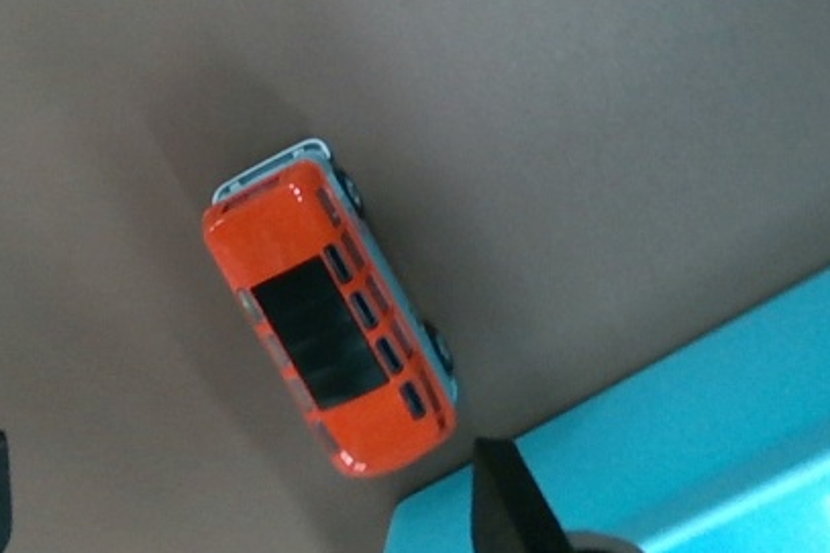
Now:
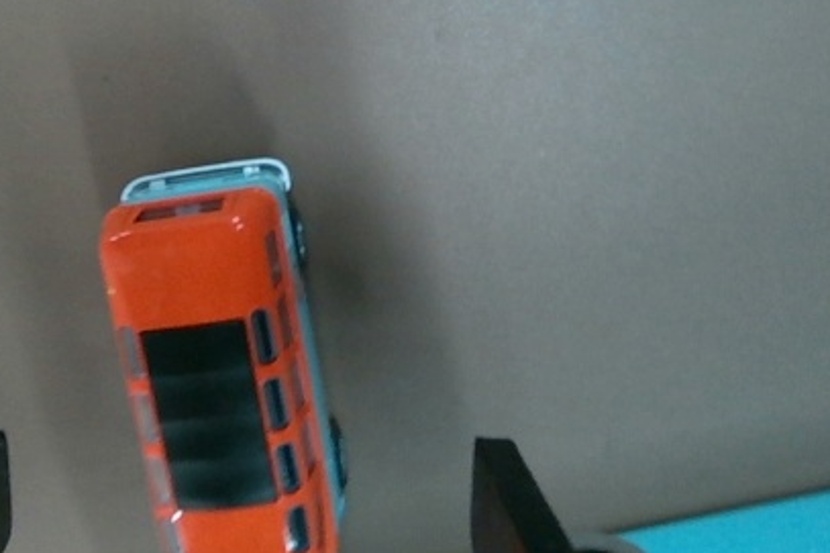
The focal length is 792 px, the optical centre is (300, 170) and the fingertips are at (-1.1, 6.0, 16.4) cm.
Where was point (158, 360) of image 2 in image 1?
[269, 305]
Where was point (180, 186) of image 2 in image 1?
[249, 181]
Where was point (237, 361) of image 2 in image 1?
[324, 286]
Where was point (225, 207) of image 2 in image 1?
[281, 181]
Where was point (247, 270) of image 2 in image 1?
[311, 219]
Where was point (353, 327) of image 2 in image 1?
[420, 247]
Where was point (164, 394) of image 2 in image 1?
[282, 329]
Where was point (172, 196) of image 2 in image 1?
[244, 189]
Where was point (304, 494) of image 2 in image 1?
[409, 372]
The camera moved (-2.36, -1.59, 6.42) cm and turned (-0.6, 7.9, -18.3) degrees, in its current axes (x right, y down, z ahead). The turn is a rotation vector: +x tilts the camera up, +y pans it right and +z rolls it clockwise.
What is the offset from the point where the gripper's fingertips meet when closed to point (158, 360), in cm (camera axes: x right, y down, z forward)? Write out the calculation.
Match in image 1: (269, 305)
Lens distortion: small
With the camera's turn undone = (269, 305) rotated by (0.6, -7.9, 18.3) degrees = (120, 265)
Parallax in y = 265 - 360 = -95 px
Pixels from centre = 265 - 170 = 95 px
Depth = (focal length * move down - pixels from centre * move ahead) / parallax = (792 * (-1.59) - 95 * 6.42) / (-95) = (-1259.28 - 609.9) / (-95) = -1869.18 / (-95) = 19.7 cm
Right of the camera = (x - centre x) * depth / focal length = (158 - 300) * 19.7 / 792 = -3.5 cm
Down from the camera = (y - centre y) * depth / focal length = (360 - 170) * 19.7 / 792 = 4.7 cm
Offset = (right, down, depth) - fingertips = (-3.5, 4.7, 19.7) - (-1.1, 6.0, 16.4) = (-2.4, -1.3, 3.3) cm
Between the fingers? no
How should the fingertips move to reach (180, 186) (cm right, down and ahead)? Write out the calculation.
Match in image 1: (249, 181)
Lens distortion: small
With the camera's turn undone = (249, 181) rotated by (0.6, -7.9, 18.3) degrees = (140, 139)
Parallax in y = 139 - 186 = -47 px
Pixels from centre = 139 - 170 = -31 px
Depth = (focal length * move down - pixels from centre * move ahead) / parallax = (792 * (-1.59) - (-31) * 6.42) / (-47) = (-1259.28 - (-199.02)) / (-47) = -1060.26 / (-47) = 22.6 cm
Right of the camera = (x - centre x) * depth / focal length = (180 - 300) * 22.6 / 792 = -3.4 cm
Down from the camera = (y - centre y) * depth / focal length = (186 - 170) * 22.6 / 792 = 0.5 cm
Offset = (right, down, depth) - fingertips = (-3.4, 0.5, 22.6) - (-1.1, 6.0, 16.4) = (-2.3, -5.5, 6.2) cm
Between the fingers? no
